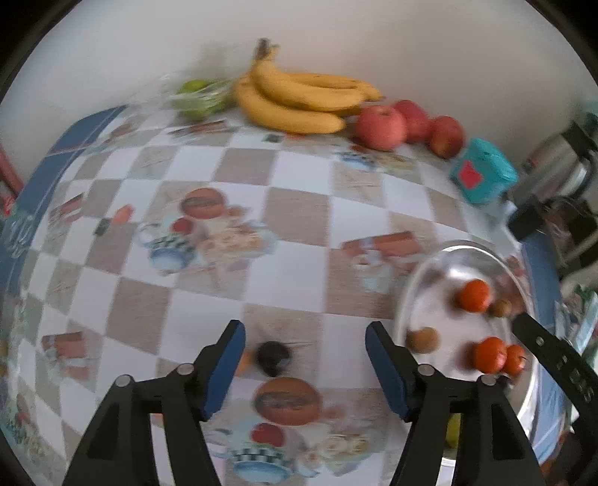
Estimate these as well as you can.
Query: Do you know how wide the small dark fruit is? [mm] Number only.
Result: 25
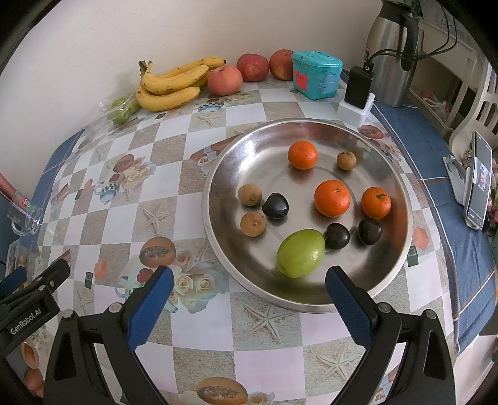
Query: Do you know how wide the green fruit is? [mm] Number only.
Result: 43
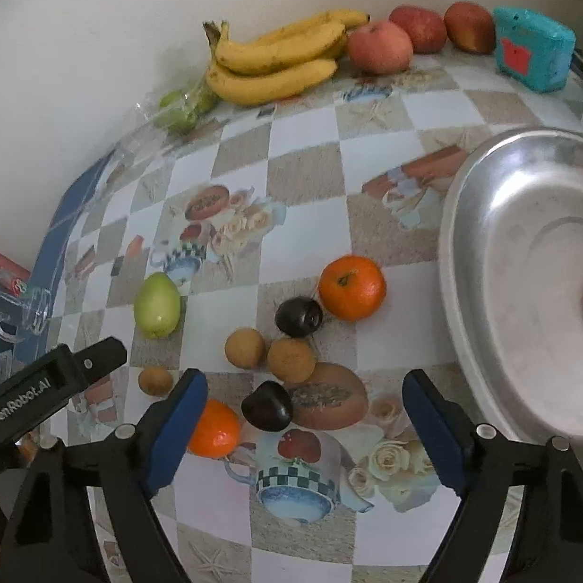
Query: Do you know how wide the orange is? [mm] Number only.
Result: 36
